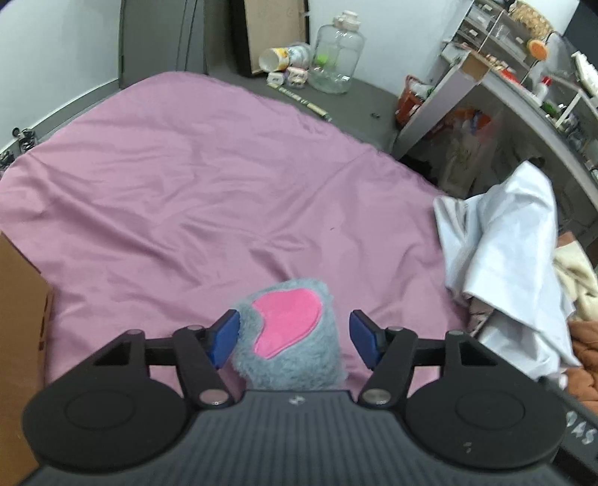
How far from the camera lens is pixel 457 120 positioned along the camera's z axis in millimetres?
610

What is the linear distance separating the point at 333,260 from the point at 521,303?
0.211m

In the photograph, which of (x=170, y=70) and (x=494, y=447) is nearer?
(x=494, y=447)

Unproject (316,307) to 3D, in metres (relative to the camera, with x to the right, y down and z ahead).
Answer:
(0.012, 0.033, 0.158)

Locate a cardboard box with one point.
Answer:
[19,337]

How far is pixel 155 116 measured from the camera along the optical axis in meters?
0.326

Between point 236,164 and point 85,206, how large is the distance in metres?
0.180

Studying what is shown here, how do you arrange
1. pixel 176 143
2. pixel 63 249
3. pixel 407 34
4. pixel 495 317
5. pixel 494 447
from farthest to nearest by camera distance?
pixel 407 34
pixel 176 143
pixel 495 317
pixel 63 249
pixel 494 447

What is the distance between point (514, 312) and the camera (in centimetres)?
21.6

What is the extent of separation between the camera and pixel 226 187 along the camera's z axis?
0.957ft

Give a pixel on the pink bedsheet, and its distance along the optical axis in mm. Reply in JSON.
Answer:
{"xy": [194, 194], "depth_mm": 275}

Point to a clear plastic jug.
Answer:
(338, 56)

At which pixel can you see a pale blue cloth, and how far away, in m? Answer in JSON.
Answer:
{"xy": [501, 254], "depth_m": 0.251}

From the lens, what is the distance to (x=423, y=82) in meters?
0.665

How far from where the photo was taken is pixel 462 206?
359 millimetres

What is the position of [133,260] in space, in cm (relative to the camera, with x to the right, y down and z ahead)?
(-14.4, 0.9, 21.7)

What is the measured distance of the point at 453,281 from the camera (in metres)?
0.295

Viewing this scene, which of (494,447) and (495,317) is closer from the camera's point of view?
(494,447)

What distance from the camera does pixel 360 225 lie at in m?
0.309

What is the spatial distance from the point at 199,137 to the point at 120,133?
113mm

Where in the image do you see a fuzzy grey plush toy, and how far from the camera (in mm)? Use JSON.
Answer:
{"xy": [295, 355], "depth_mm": 142}

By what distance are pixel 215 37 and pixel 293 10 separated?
332 mm
